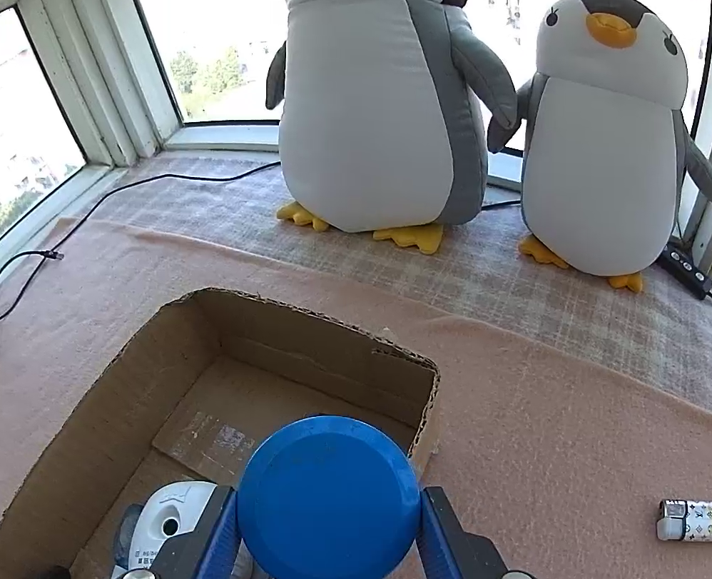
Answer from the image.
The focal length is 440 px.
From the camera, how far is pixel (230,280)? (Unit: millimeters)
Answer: In this image, the depth of pixel (230,280) is roughly 352 millimeters.
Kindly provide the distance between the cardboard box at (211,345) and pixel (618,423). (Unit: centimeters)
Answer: The Euclidean distance from the cardboard box at (211,345) to pixel (618,423) measures 26.5 centimeters.
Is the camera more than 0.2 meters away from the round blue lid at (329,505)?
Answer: No
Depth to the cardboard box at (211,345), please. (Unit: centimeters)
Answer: Looking through the camera, the cardboard box at (211,345) is about 28.1 centimeters away.
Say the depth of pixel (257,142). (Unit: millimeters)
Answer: The estimated depth of pixel (257,142) from the camera is 520 millimeters.
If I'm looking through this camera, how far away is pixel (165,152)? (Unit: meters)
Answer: From the lens, pixel (165,152) is about 0.597 meters away.
